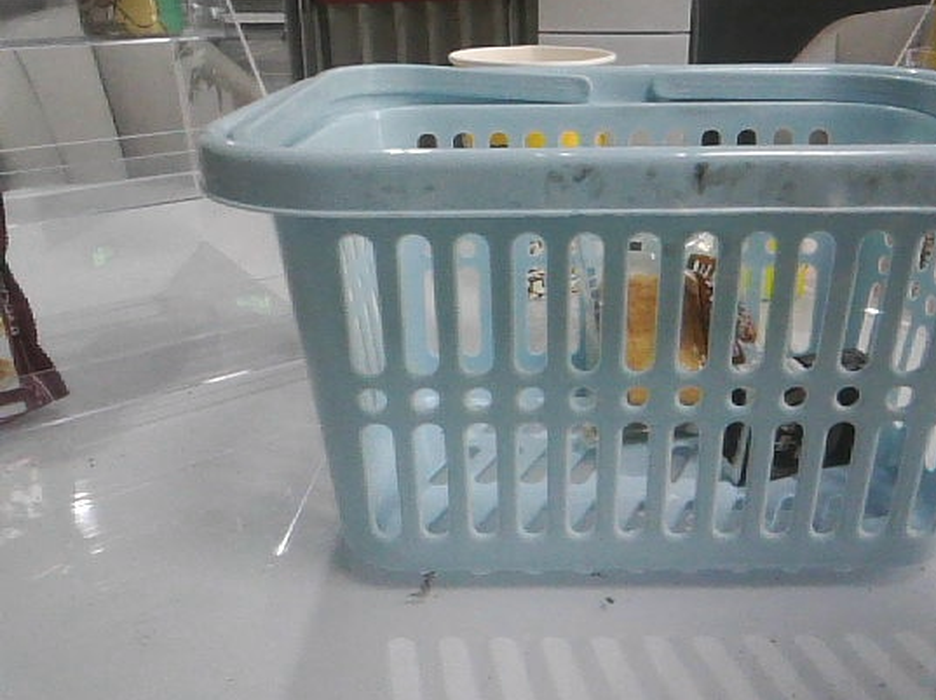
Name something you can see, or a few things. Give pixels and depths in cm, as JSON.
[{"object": "left clear acrylic shelf", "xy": [143, 291], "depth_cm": 67.4}, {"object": "grey sofa chair", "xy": [882, 35], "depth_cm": 162.5}]
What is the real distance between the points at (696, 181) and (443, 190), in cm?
7.5
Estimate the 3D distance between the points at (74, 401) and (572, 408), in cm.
34.2
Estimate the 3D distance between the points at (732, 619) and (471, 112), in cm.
28.7
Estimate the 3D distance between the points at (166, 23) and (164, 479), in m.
0.341
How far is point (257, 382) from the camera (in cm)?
52.6
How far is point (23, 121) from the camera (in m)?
1.434
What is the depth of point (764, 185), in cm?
25.5
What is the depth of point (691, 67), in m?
0.459
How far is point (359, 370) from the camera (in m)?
0.305
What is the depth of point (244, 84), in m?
1.656
